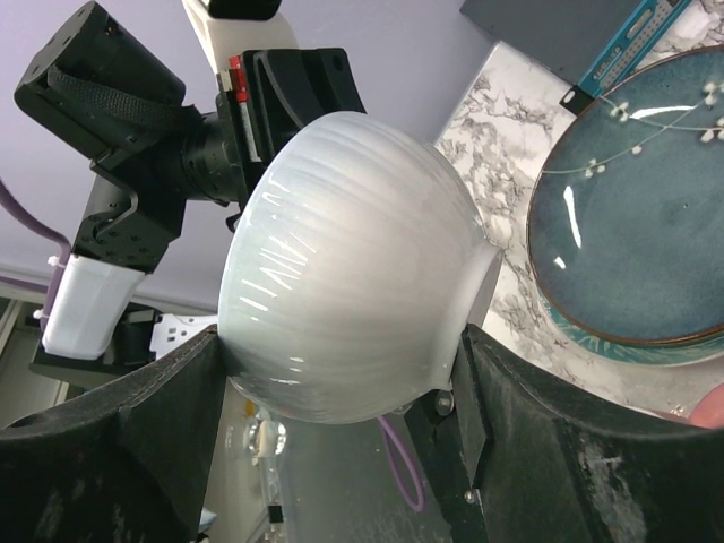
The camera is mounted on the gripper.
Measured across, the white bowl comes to 7 cm.
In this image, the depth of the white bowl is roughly 12 cm.
